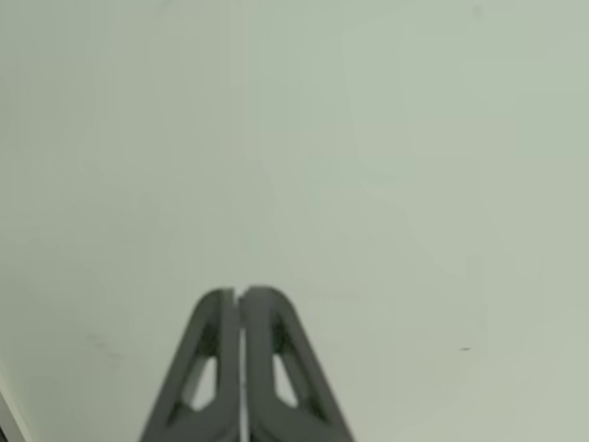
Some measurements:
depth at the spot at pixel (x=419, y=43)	63.6 cm
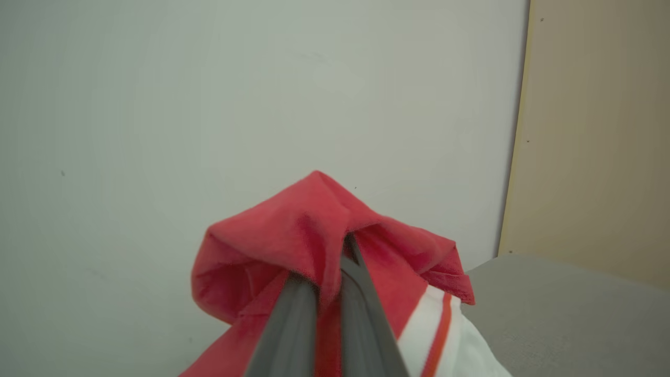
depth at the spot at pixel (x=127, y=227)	33.6 cm
